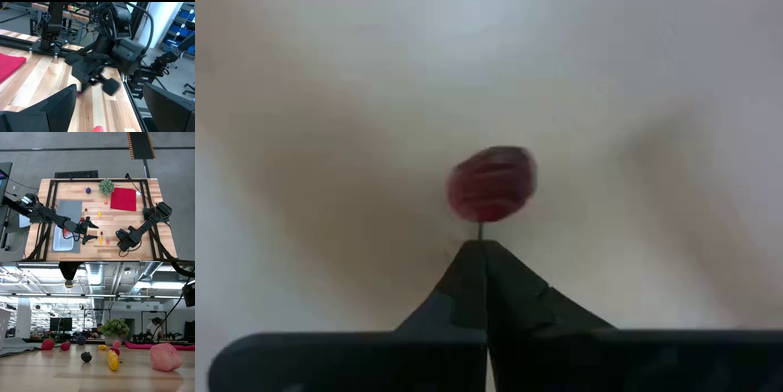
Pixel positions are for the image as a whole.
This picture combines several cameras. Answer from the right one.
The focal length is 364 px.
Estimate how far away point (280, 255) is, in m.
0.106
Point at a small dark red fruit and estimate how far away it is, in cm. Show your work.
Location: (491, 185)
Edges: (456, 212), (529, 155)
Apparent size = √((529 − 456)² + (212 − 155)²) = 93 px
True size ≈ 2.8 cm
Distance from the camera = focal length × true size / apparent size = 364 × 2.8 / 93 = 11.0 cm
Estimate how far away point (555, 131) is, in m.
0.110
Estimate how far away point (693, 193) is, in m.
0.119
